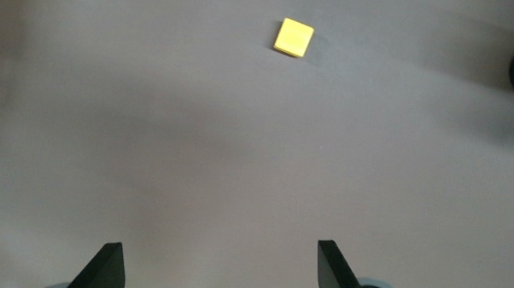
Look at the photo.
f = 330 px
Lateral shift needed to align the end effector with the yellow block at (x=294, y=36) in meters?
=> The lateral offset of the yellow block at (x=294, y=36) from the gripper fingertips is 0.098 m right.
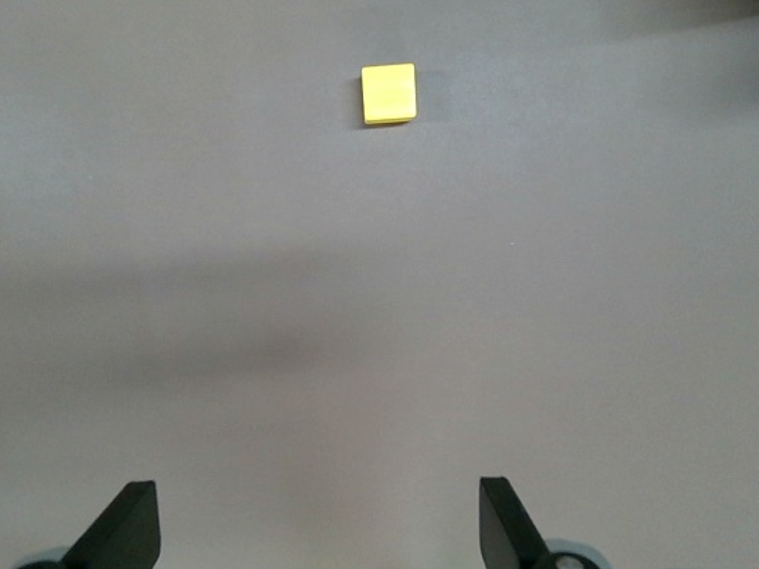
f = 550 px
Lateral shift needed to align the end effector with the yellow block at (x=387, y=84) in meters?
=> The lateral offset of the yellow block at (x=387, y=84) from the gripper fingertips is 0.045 m right.
